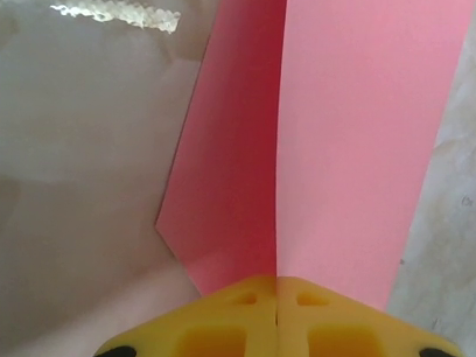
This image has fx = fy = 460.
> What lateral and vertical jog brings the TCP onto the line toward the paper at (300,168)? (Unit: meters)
right: 0.006 m; up: 0.012 m
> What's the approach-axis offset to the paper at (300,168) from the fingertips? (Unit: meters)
about 0.032 m
